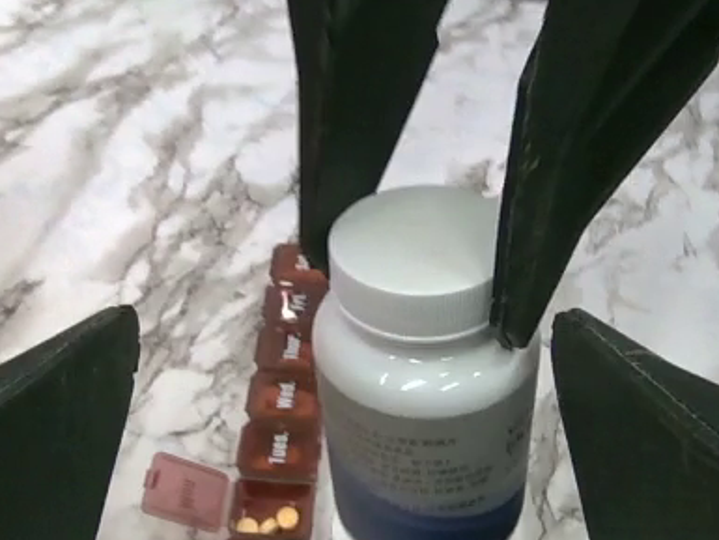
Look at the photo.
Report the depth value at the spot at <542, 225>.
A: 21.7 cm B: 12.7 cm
B
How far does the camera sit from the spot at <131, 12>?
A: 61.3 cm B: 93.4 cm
A
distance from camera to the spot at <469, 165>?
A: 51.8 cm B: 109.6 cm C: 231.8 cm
A
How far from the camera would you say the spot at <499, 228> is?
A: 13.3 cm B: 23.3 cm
A
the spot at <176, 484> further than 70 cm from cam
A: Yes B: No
B
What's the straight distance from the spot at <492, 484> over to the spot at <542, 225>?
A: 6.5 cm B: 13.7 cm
A
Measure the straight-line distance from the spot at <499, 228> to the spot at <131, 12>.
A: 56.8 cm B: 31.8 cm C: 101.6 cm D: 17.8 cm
A
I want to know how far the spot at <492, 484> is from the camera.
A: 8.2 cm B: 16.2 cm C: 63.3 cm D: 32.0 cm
B
